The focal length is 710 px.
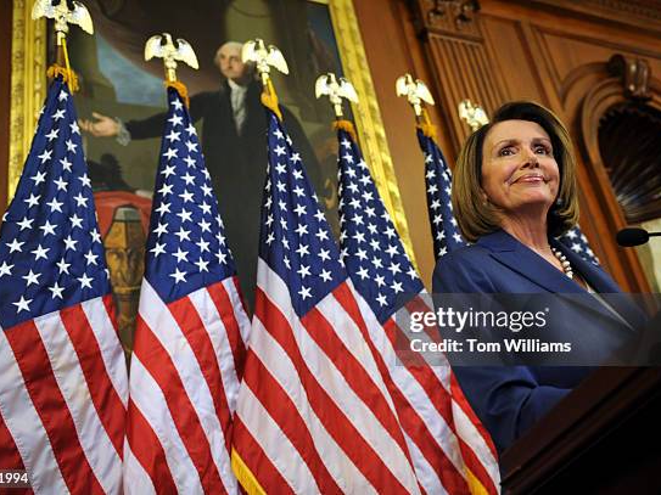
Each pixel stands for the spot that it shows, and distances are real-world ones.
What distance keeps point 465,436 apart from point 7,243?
7.41ft

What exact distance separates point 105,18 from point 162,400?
2.93m

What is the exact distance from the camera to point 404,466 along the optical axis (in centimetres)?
313

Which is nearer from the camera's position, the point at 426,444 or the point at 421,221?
the point at 426,444

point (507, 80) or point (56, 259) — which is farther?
point (507, 80)

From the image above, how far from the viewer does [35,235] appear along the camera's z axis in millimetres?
3139

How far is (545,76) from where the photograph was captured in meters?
6.28

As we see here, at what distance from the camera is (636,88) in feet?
21.5

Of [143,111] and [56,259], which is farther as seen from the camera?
[143,111]

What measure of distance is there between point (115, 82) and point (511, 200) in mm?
3169

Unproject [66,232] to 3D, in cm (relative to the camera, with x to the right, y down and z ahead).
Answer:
(-120, -7, 322)

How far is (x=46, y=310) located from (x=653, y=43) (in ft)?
21.9

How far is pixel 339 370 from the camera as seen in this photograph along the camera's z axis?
3291 millimetres

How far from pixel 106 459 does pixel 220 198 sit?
184cm

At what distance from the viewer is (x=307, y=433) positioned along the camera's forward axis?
9.96 ft

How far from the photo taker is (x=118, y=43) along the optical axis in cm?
464

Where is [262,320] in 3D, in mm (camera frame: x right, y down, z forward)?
(-317, 339, 3286)

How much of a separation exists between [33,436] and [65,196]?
1.14 metres

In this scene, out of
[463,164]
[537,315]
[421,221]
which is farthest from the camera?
[421,221]

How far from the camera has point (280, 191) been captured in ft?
12.5

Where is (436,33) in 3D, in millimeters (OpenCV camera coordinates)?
(877, -1773, 5858)

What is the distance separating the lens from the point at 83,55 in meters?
4.46

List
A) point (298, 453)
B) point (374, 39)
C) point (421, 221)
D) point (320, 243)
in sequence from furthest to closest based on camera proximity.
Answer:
point (374, 39) → point (421, 221) → point (320, 243) → point (298, 453)
